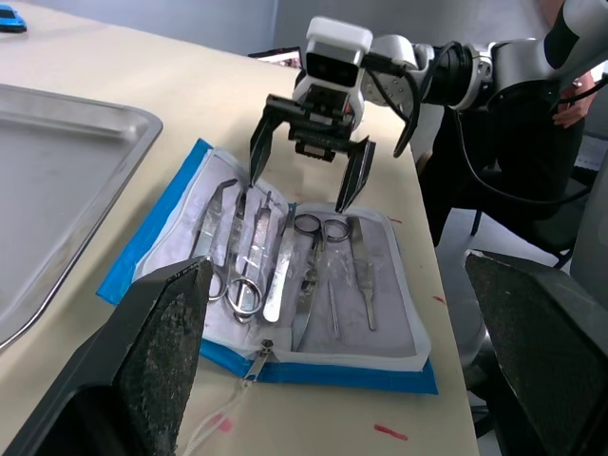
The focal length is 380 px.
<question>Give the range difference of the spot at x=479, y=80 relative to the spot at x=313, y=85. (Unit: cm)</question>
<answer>7.1 centimetres</answer>
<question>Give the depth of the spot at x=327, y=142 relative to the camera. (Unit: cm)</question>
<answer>34.2 centimetres</answer>
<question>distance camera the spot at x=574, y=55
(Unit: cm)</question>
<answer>30.8 centimetres</answer>
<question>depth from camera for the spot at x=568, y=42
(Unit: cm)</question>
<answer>30.6 centimetres</answer>
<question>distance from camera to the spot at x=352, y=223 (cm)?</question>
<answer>31.9 centimetres</answer>
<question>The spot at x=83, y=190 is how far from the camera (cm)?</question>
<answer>29.7 centimetres</answer>
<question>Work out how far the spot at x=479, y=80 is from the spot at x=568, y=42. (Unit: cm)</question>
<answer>8.0 centimetres</answer>
